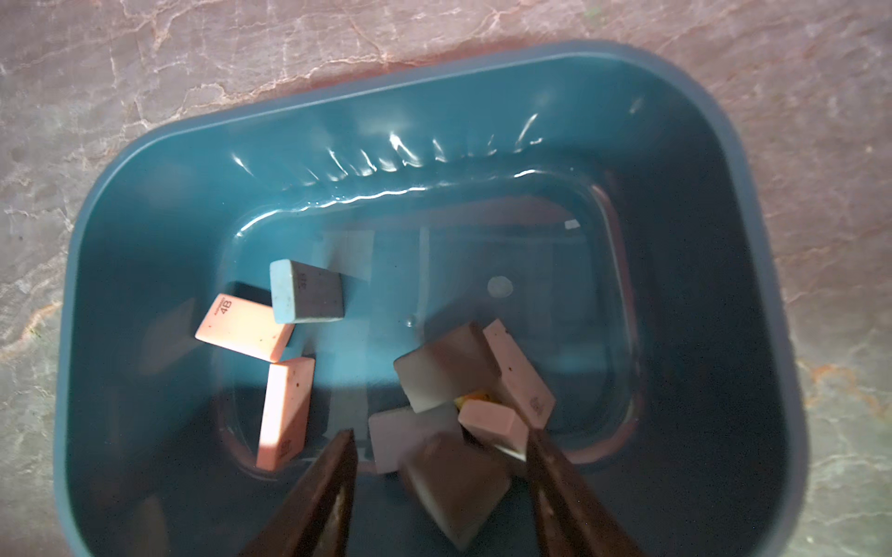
Q: What does the eraser seen at (x=239, y=326) measure lengthwise, in centimeters? Number only.
A: 4.7
Q: If you stretched a string from the teal storage box seen at (x=531, y=188) straight to the eraser seen at (x=239, y=326), how long would it be, in centimeters? Number only.
A: 16.7
